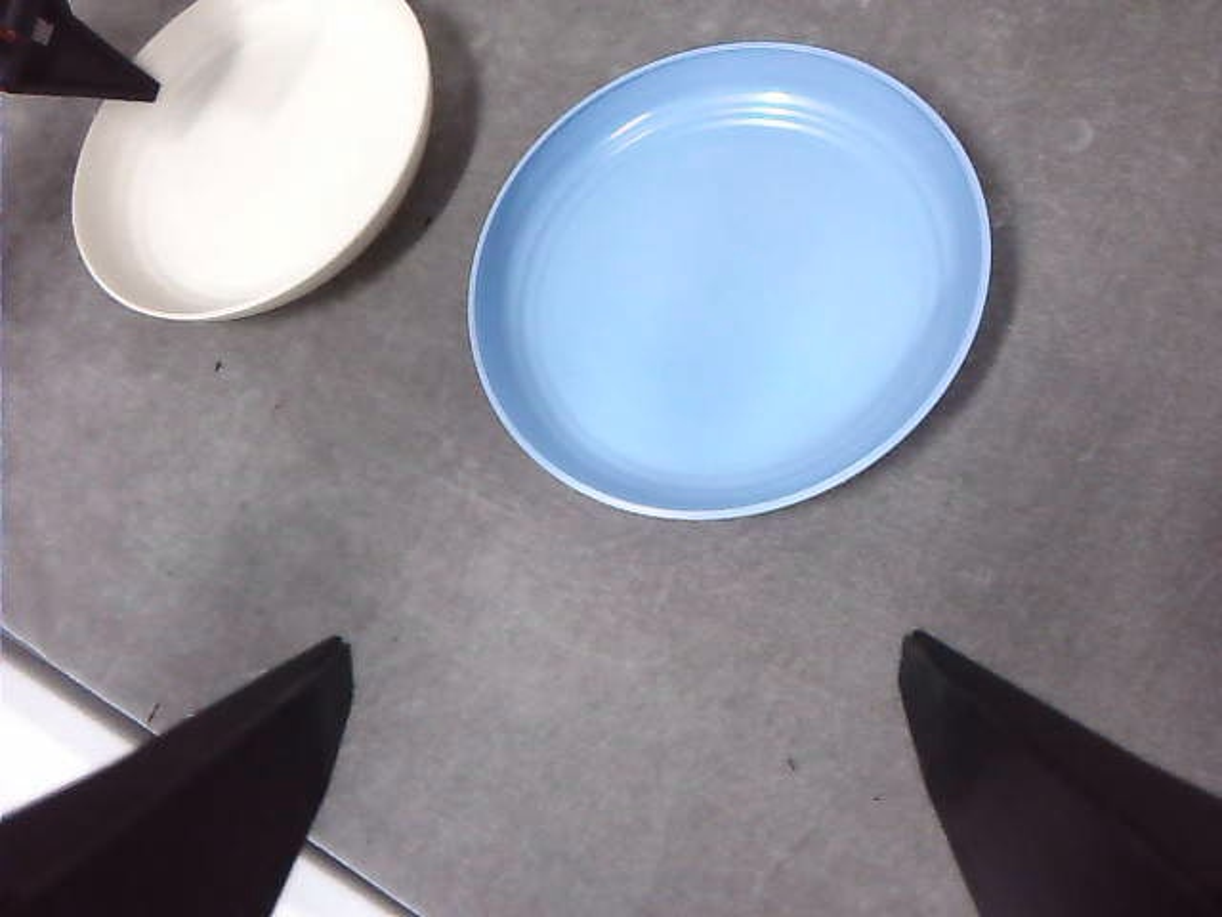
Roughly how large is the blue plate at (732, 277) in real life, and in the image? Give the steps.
Actual span: about 19.8 cm
Edge pixels: (484, 386), (975, 176)
Span in pixels = sqrt((975 - 484)^2 + (386 - 176)^2) = 534 px
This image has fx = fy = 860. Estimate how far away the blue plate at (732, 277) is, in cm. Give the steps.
Distance = focal length * actual span / span in pixels = 860 * 19.8 / 534 = 31.9 cm
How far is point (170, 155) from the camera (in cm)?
44.5
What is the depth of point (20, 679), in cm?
39.1
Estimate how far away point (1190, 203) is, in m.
0.315
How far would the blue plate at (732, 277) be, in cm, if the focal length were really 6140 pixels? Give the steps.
Distance = focal length * actual span / span in pixels = 6140 * 19.8 / 534 = 227.7 cm
